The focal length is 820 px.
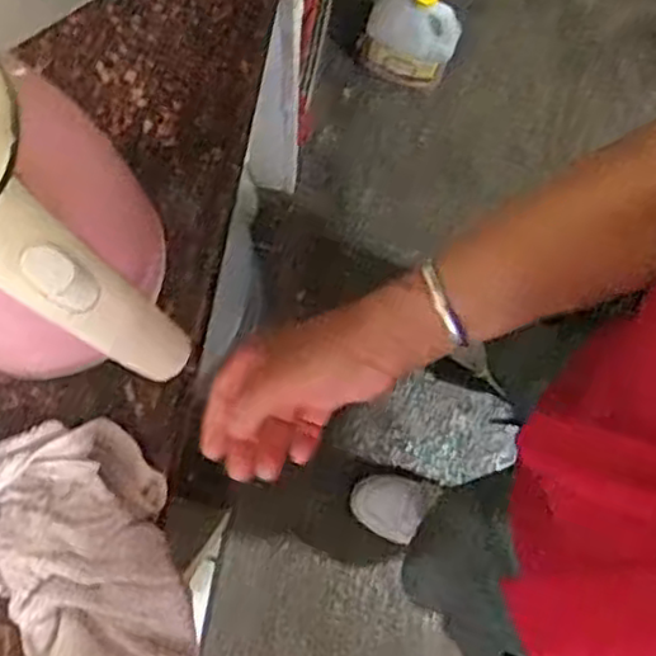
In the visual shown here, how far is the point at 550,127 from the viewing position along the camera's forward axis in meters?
1.556

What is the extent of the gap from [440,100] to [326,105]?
18.9 cm

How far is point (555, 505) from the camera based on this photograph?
13.42 inches

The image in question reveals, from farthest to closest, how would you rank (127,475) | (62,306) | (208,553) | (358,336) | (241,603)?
1. (241,603)
2. (208,553)
3. (127,475)
4. (358,336)
5. (62,306)

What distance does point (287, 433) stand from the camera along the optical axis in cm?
51.7

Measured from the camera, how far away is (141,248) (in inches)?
18.21

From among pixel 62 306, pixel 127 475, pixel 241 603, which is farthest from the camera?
pixel 241 603

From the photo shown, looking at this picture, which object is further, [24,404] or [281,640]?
[281,640]

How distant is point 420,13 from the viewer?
1211mm

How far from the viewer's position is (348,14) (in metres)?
1.273

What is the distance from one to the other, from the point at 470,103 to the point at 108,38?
0.876 m

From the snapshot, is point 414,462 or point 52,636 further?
point 414,462

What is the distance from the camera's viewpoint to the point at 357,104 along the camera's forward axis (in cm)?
132.5

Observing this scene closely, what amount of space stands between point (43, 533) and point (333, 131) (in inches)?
38.44

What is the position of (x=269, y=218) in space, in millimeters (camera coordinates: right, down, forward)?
(-98, -183, 1349)

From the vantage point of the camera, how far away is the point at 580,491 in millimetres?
326

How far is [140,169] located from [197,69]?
0.081m

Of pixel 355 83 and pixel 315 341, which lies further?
pixel 355 83

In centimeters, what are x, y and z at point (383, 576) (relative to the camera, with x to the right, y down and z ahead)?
(8.5, 38.1, 130.4)

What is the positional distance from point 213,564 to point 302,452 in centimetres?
70.8

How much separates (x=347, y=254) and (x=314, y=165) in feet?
0.526

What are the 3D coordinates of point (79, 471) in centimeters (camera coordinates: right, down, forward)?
(-14.7, 8.4, 48.7)

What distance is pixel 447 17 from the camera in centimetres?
121.3
